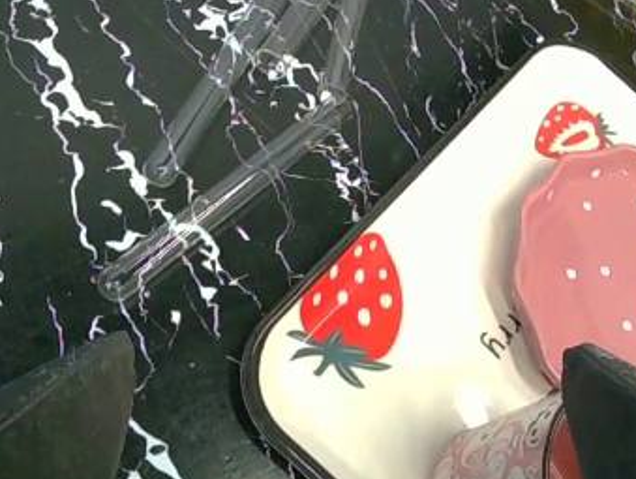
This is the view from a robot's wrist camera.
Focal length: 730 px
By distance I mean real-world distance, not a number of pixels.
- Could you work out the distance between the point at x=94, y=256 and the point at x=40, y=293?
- Around 3 cm, point to point.
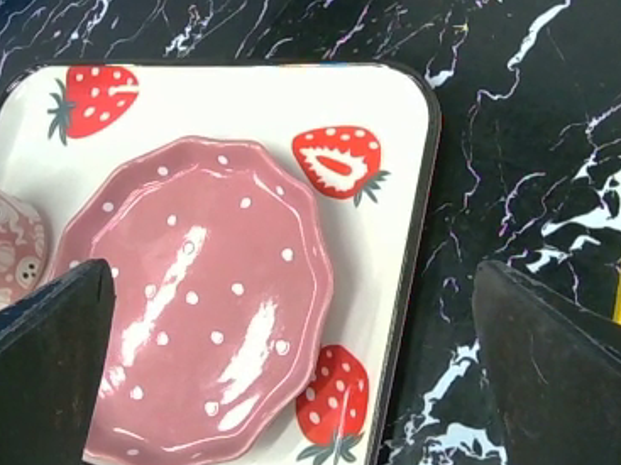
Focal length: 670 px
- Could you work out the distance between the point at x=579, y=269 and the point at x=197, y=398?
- Around 21 cm, point to point.
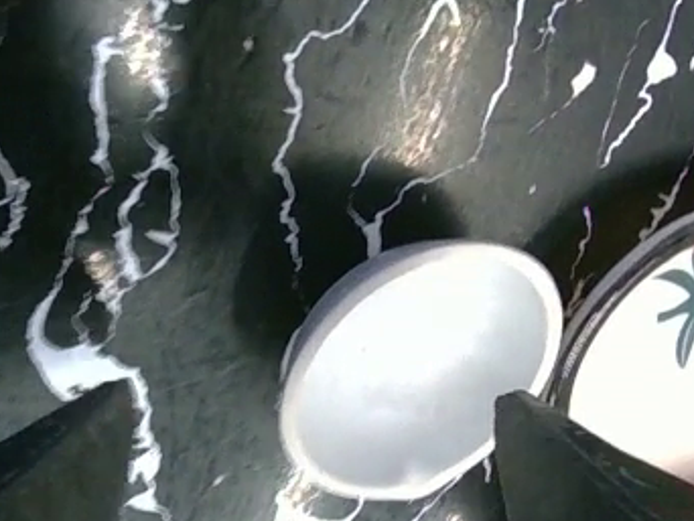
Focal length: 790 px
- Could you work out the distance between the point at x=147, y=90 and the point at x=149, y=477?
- Around 9 cm, point to point.
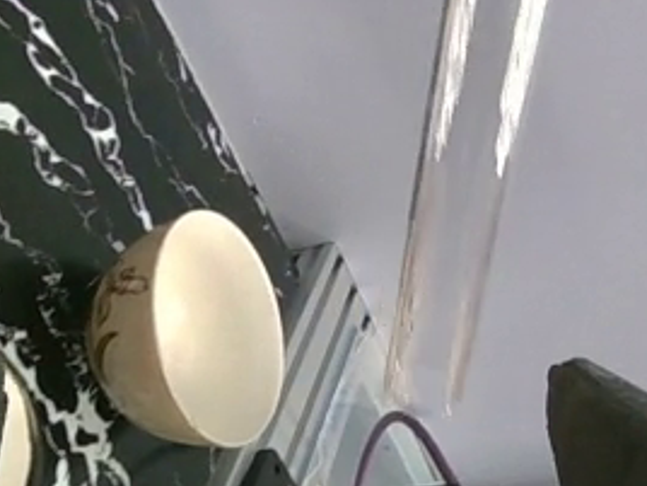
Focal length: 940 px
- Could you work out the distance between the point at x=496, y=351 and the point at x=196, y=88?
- Around 33 cm, point to point.
